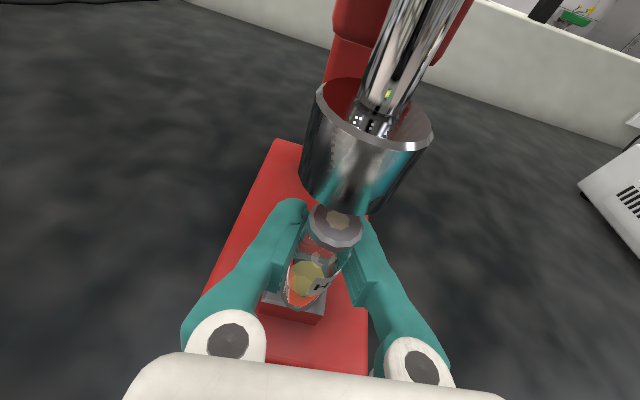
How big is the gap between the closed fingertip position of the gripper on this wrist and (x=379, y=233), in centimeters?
14.9

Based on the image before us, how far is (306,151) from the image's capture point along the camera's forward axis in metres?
0.075

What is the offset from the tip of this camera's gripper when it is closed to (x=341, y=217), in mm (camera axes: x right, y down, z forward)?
(8, -6, -33)

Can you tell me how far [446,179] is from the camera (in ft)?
1.158

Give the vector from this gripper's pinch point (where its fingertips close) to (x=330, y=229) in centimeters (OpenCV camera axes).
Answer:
(0.3, -0.2, -3.8)

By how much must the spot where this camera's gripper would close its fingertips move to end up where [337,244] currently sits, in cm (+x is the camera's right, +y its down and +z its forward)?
(0.6, 0.3, -4.0)

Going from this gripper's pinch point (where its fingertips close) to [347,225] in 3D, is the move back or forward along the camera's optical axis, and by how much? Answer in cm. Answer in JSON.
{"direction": "back", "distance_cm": 3.5}

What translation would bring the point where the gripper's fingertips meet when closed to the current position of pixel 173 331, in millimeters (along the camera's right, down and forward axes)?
(-96, 74, 36)

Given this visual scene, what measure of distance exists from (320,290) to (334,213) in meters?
0.043

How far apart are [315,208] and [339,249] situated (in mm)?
17

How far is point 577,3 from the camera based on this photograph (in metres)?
2.636

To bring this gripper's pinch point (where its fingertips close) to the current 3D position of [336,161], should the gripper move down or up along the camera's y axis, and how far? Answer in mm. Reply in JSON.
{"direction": "up", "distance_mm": 22}

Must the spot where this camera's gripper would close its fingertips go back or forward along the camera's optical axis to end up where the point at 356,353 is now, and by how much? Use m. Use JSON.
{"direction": "forward", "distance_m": 0.039}

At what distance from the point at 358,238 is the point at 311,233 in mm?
17

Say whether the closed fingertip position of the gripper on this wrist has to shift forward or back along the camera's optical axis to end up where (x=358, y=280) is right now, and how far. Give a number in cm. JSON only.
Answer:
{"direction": "back", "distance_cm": 3.1}

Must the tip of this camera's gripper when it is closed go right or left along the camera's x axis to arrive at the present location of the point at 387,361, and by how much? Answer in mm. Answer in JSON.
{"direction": "right", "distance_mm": 18}

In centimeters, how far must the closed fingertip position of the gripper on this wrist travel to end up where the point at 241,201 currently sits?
14.0

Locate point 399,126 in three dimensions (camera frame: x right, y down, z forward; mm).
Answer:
(21, -19, 64)

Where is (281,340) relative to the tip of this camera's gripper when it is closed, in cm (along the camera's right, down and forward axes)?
(-2.5, 7.8, 3.3)

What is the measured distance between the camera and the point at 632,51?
2347 millimetres
